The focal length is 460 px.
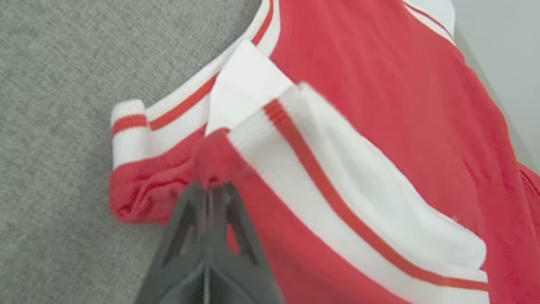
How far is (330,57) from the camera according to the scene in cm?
20.0

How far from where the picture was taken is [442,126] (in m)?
0.27

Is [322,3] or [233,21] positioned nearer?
[233,21]

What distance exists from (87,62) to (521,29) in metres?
0.67

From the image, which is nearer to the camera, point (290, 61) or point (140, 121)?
point (140, 121)

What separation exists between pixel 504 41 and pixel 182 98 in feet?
2.13

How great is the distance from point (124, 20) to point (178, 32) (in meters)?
0.02

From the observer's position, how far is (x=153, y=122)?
0.13 meters

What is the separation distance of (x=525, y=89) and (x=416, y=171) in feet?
1.95

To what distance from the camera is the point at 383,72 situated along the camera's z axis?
226 millimetres

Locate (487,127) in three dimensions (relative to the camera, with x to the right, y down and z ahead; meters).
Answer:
(0.140, -0.015, 0.313)

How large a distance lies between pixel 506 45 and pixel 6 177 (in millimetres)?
710

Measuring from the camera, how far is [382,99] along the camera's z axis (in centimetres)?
22.0

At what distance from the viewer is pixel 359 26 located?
0.732 feet

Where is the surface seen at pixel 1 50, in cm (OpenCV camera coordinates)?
(-6.6, -2.5, 10.5)

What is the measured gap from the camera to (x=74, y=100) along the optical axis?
0.386 feet

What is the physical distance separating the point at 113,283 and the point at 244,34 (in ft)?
0.32

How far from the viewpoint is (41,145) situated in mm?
109

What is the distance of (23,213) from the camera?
103 mm

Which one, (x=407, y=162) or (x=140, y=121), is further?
(x=407, y=162)

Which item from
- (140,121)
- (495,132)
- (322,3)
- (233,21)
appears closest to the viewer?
(140,121)

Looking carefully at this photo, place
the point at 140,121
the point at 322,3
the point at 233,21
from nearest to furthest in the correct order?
the point at 140,121 → the point at 233,21 → the point at 322,3

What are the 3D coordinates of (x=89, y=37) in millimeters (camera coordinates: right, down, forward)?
(-51, -33, 124)
